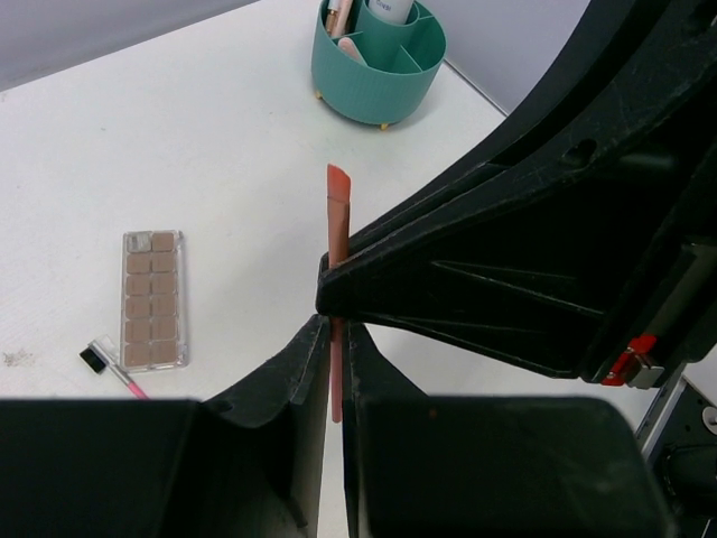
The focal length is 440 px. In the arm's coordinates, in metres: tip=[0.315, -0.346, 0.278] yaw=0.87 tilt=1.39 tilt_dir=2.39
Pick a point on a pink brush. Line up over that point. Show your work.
Pink brush: pixel (112, 371)
Going straight down, the gripper lands at: (338, 326)
Offset right in the image ≈ -0.135 m
Offset up in the image ≈ 0.046 m, ignoring height (the point only appears below the landing spot because of the viewpoint)
Image right, in the arm's axes = (cos(yaw), sin(yaw)) = (cos(0.87), sin(0.87)) = (0.645, 0.764)
Image up, in the arm's axes = (-sin(yaw), cos(yaw)) = (-0.764, 0.645)
Move = offset right × image right + offset up × image up = -0.135 × (0.645, 0.764) + 0.046 × (-0.764, 0.645) = (-0.122, -0.073) m
Goal = tip + move = (0.315, -0.346) + (-0.122, -0.073) = (0.193, -0.419) m
Length of the move = √((-0.122)² + (-0.073)²) = 0.142 m
Lined up before the move (within 0.02 m)? 0.142 ≥ 0.02, so no
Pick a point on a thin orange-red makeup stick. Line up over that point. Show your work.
Thin orange-red makeup stick: pixel (336, 224)
Going straight down, the gripper lands at: (338, 326)
Offset right in the image ≈ -0.009 m
Offset up in the image ≈ 0.016 m
Image right, in the arm's axes = (cos(yaw), sin(yaw)) = (cos(0.87), sin(0.87)) = (0.645, 0.764)
Image up, in the arm's axes = (-sin(yaw), cos(yaw)) = (-0.764, 0.645)
Move = offset right × image right + offset up × image up = -0.009 × (0.645, 0.764) + 0.016 × (-0.764, 0.645) = (-0.018, 0.003) m
Goal = tip + move = (0.315, -0.346) + (-0.018, 0.003) = (0.297, -0.343) m
Length of the move = √((-0.018)² + 0.003²) = 0.018 m
Lined up before the move (within 0.02 m)? 0.018 < 0.02, so yes
